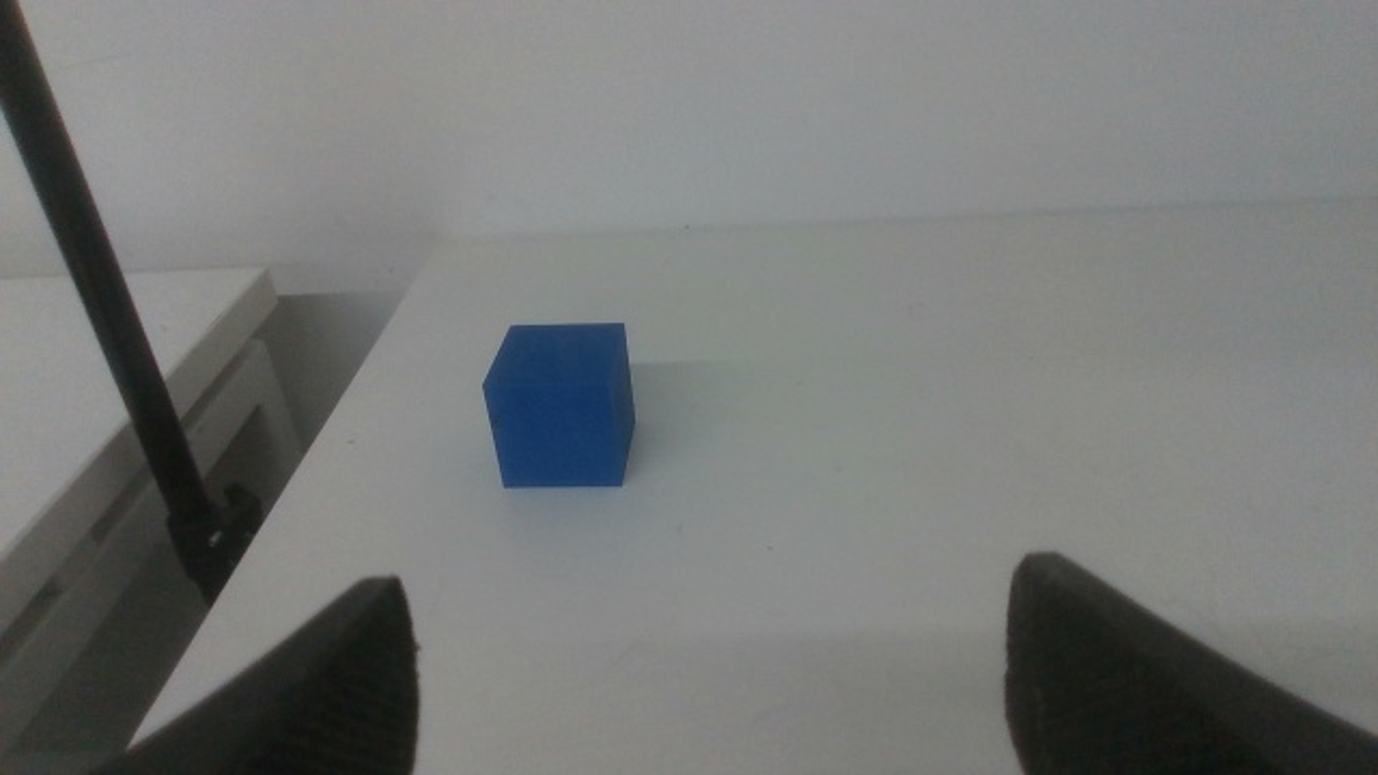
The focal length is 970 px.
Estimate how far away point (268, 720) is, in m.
0.085
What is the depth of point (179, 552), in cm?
44.5
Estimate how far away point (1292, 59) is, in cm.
57.1
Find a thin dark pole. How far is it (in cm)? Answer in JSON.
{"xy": [108, 323], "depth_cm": 41.4}
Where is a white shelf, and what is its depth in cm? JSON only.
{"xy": [65, 399], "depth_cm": 48.7}
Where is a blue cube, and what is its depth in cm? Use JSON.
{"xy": [563, 405], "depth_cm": 36.8}
